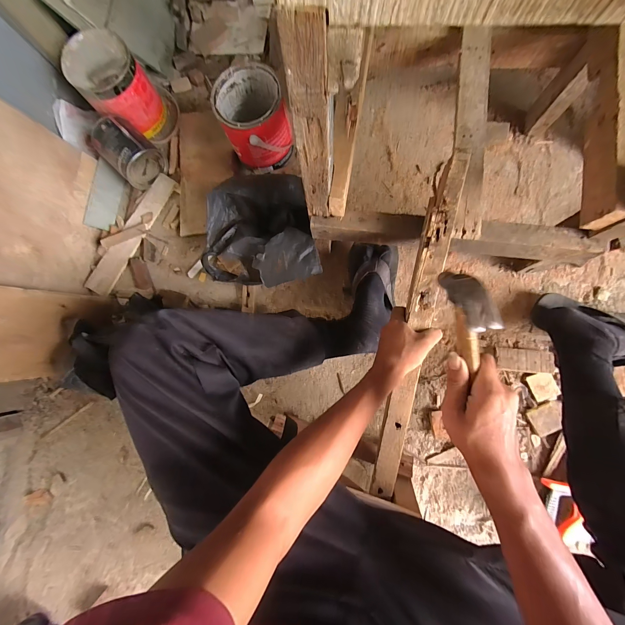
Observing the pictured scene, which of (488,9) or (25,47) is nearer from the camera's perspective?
(488,9)

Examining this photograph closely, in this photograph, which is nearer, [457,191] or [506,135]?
[457,191]

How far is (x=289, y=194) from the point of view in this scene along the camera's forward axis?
0.615m

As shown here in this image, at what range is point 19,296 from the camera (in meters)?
0.573

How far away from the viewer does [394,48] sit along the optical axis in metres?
0.571

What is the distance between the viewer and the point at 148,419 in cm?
37.2

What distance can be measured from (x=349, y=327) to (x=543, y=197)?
57.0cm

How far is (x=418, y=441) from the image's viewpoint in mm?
659

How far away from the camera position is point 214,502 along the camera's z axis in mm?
338

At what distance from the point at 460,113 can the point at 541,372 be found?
566 millimetres

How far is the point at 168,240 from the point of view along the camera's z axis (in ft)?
2.403

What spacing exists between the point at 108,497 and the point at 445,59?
4.132 feet

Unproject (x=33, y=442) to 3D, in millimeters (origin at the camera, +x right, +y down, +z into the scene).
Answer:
(-740, 344, 746)

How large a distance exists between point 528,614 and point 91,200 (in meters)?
1.067

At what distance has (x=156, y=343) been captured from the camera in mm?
398

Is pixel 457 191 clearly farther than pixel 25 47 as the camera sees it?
No

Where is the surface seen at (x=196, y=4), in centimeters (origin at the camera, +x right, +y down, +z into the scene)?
(-32.3, -85.6, 78.2)

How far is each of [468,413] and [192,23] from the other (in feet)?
3.794

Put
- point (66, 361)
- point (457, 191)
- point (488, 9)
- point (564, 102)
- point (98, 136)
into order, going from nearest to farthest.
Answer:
point (488, 9), point (457, 191), point (66, 361), point (564, 102), point (98, 136)

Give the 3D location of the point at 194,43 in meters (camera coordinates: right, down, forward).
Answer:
(-0.330, -0.754, 0.790)

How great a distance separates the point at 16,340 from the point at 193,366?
45.1 cm

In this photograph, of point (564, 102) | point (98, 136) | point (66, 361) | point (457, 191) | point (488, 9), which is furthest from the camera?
point (98, 136)

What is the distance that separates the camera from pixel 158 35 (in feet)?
2.504
